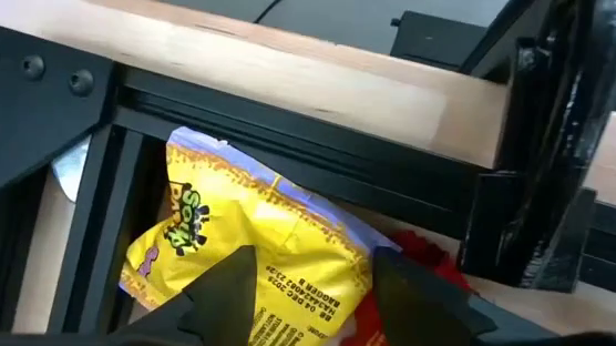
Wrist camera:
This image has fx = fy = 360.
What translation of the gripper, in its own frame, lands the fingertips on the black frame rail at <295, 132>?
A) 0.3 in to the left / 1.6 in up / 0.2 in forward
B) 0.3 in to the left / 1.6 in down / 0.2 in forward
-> A
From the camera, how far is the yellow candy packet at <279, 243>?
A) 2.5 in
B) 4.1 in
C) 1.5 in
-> B
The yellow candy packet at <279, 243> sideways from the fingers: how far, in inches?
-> 0.5 in to the left
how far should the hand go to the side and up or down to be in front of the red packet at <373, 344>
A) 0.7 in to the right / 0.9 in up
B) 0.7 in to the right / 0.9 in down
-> B
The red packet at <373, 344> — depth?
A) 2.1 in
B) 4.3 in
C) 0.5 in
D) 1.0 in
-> B
